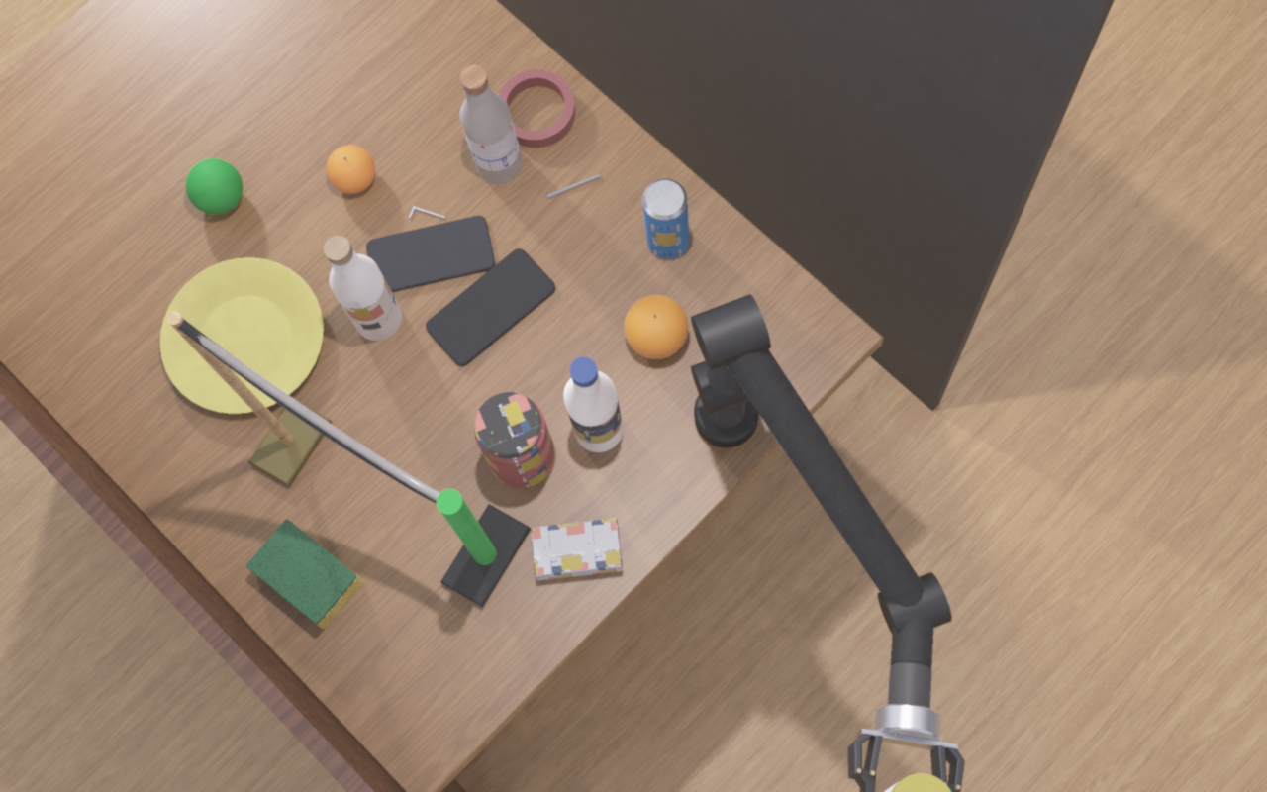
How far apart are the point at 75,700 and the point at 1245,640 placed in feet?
6.468

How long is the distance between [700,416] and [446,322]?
1.122ft

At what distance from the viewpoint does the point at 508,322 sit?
204.3 centimetres

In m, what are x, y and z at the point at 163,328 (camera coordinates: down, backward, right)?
(-0.084, -2.049, -0.584)

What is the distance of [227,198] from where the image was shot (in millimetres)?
2066

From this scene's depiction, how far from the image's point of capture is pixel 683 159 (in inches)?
113.59

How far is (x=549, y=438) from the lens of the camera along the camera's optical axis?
1926mm

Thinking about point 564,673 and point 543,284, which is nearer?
point 543,284

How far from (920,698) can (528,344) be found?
643 mm

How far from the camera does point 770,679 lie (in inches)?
108.57

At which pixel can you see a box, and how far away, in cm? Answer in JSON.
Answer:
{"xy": [576, 548], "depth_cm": 193.3}

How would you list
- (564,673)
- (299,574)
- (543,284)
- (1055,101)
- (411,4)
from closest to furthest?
(1055,101) → (299,574) → (543,284) → (411,4) → (564,673)

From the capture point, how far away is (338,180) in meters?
2.071

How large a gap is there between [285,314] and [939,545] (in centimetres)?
126.5

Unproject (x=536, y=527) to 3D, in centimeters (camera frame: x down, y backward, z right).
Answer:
(15.5, -194.3, -11.4)

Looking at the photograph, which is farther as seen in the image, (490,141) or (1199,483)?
(1199,483)

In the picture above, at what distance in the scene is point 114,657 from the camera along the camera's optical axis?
282.6cm

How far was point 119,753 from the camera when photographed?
109.36 inches
